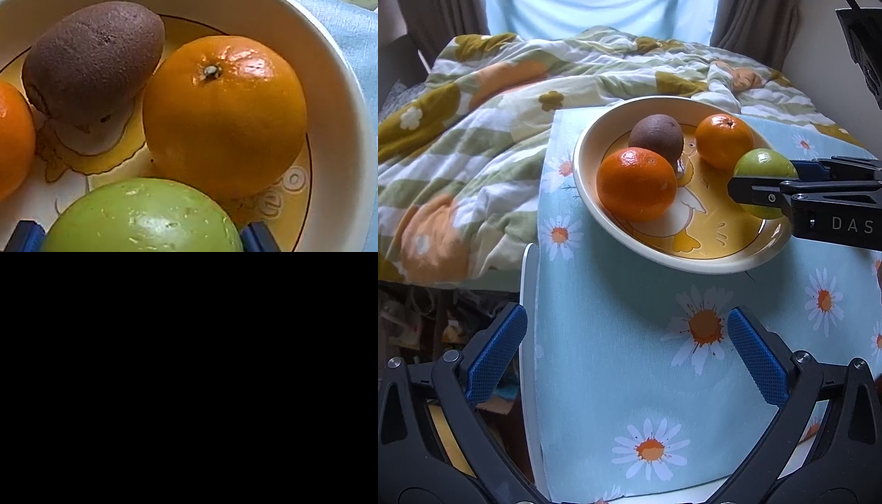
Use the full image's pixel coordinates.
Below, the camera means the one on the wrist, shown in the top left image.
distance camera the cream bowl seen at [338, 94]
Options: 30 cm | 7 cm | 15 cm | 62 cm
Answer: 15 cm
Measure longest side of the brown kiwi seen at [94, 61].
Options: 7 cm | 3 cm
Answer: 7 cm
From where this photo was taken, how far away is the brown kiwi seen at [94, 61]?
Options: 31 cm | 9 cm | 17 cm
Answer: 17 cm
